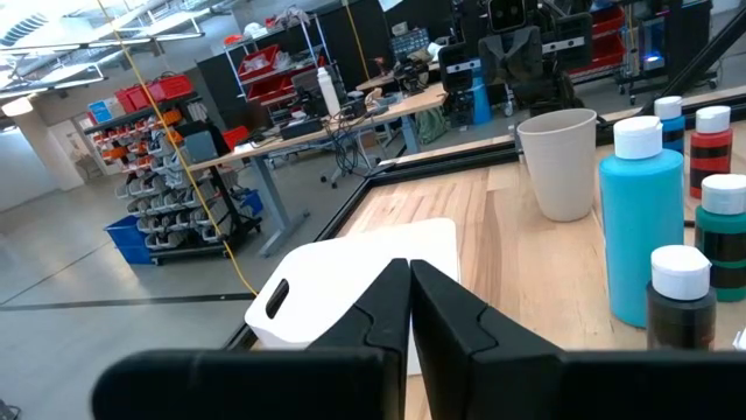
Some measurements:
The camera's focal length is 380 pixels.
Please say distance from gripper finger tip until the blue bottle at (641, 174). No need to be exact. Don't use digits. Two hundred fifteen millimetres.
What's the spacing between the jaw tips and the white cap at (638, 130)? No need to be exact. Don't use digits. Two hundred eighteen millimetres.
